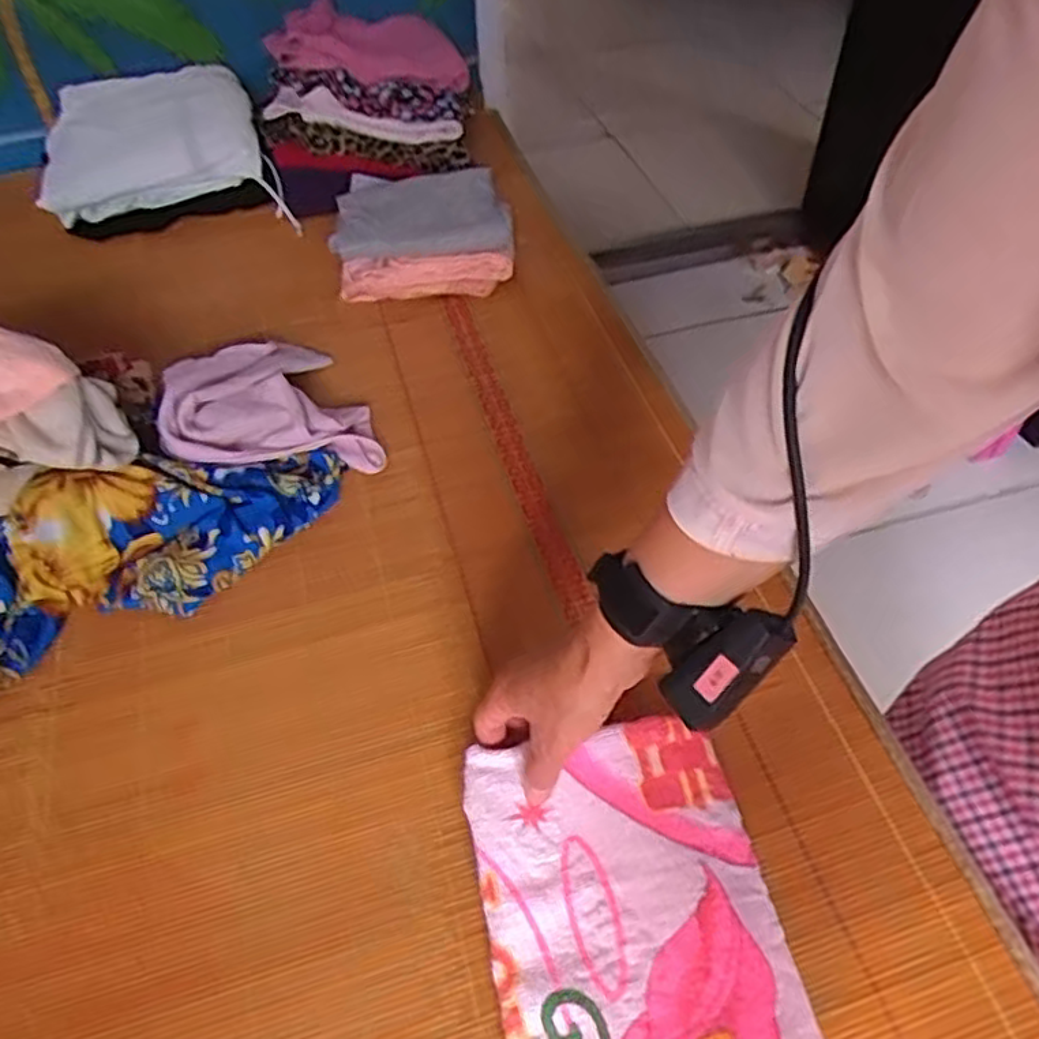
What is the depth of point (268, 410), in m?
0.695
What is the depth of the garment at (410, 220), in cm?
89.8
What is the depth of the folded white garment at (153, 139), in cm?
96.9
